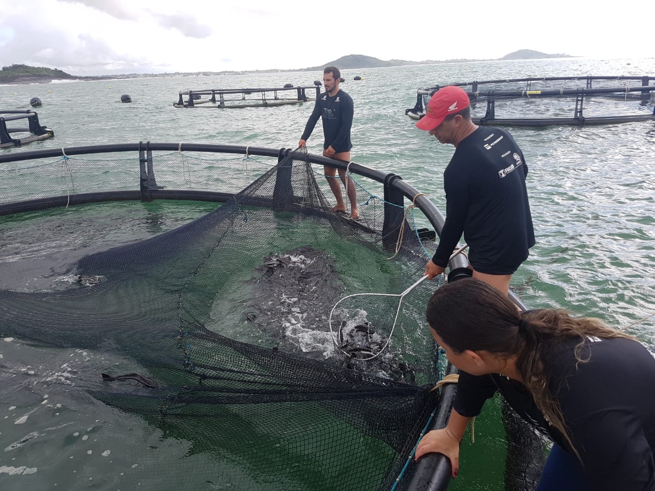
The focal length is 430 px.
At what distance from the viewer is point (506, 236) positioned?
326cm

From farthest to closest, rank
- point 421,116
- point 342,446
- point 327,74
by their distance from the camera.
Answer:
point 421,116 > point 327,74 > point 342,446

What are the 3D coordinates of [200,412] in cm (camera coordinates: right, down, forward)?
(-92, 121, 313)

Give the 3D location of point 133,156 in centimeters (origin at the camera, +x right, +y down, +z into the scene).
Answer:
(-754, -348, 1692)

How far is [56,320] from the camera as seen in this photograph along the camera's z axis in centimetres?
402

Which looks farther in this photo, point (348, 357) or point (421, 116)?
point (421, 116)

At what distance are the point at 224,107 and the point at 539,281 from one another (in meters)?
31.4

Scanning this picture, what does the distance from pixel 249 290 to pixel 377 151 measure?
11.2 m

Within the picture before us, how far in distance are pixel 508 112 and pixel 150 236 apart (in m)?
17.8

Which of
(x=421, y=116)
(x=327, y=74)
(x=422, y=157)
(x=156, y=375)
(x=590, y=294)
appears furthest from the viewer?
(x=421, y=116)

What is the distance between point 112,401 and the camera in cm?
343

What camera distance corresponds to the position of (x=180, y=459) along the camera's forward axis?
122 inches

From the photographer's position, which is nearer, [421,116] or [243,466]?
[243,466]

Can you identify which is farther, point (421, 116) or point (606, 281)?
point (421, 116)

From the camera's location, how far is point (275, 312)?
484 centimetres

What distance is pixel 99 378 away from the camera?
375 centimetres

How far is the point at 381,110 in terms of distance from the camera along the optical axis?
2814 centimetres

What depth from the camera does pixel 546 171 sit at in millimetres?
11430

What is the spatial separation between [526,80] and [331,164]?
20.1 metres

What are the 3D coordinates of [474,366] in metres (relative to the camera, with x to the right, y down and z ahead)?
(0.56, 0.46, 1.65)

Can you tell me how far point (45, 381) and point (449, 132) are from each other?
4.03 meters

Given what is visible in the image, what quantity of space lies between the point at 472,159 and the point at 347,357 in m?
1.96

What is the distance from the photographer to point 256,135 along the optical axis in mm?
20391
